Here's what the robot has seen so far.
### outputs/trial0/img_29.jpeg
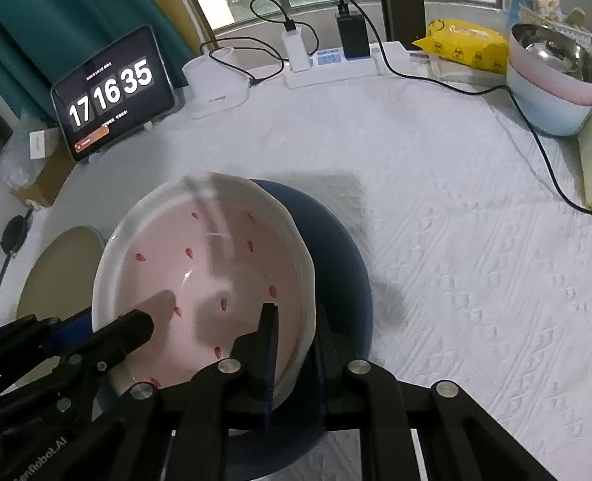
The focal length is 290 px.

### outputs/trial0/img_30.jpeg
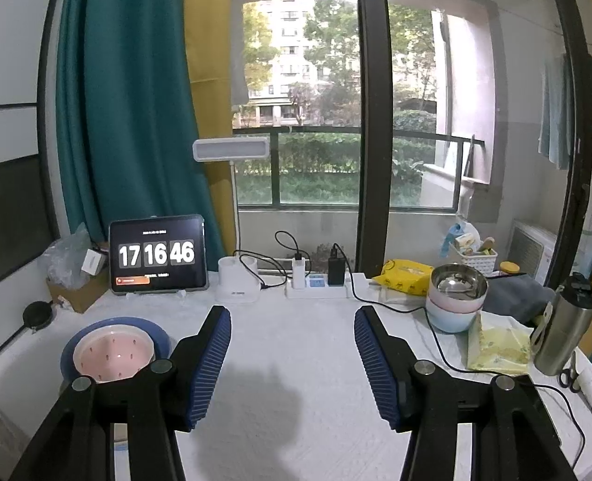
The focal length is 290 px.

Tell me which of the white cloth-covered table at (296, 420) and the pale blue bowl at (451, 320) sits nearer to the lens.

the white cloth-covered table

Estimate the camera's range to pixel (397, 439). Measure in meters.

around 0.293m

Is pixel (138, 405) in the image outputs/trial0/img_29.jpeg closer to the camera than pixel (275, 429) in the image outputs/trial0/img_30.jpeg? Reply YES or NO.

YES

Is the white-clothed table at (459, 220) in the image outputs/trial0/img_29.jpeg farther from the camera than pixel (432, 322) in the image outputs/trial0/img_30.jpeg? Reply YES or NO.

NO

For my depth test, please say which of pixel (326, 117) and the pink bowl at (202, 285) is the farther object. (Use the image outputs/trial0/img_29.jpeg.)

pixel (326, 117)

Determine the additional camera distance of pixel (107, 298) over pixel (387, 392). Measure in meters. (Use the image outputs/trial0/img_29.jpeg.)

around 0.059m

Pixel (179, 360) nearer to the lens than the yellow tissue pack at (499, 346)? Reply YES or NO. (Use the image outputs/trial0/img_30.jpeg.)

YES

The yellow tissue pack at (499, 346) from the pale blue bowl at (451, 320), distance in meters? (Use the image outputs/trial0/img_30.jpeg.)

around 0.106m

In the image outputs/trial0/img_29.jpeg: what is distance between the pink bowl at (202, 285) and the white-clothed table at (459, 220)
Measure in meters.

around 0.197m

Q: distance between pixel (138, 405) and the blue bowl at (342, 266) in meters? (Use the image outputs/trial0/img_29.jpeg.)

around 0.097m

